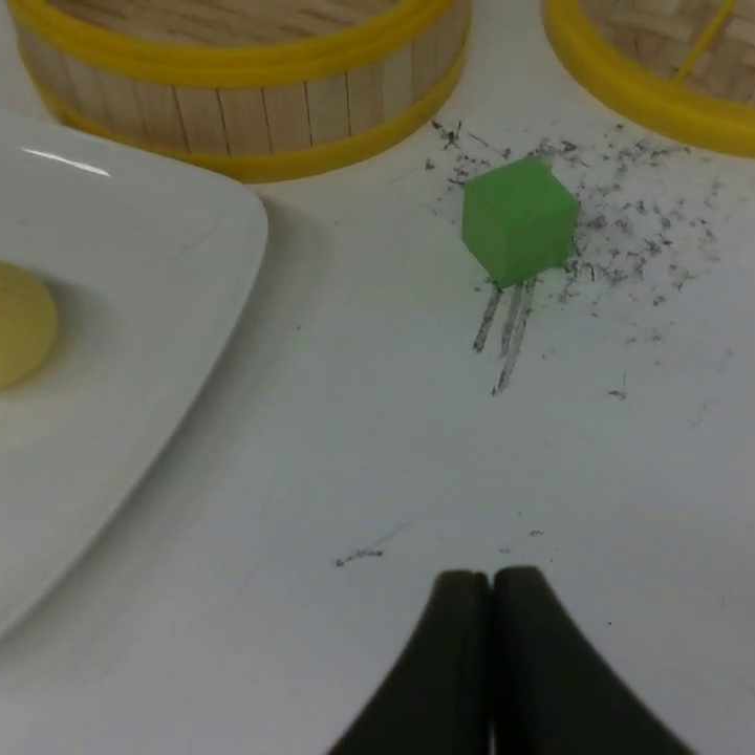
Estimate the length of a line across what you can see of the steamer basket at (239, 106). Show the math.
Real span ≈ 18.9 cm
Edges: (38, 91), (452, 91)
Apparent span = 452 - 38 = 414 px
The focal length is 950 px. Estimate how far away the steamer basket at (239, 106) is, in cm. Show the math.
Distance from the camera = focal length · real span / apparent span = 950 · 18.9 / 414 = 43.4 cm
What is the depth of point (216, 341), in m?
0.358
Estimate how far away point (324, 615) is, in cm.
31.8
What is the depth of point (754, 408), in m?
0.375
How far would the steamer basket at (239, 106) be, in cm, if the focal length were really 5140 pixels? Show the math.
Distance from the camera = focal length · real span / apparent span = 5140 · 18.9 / 414 = 234.7 cm
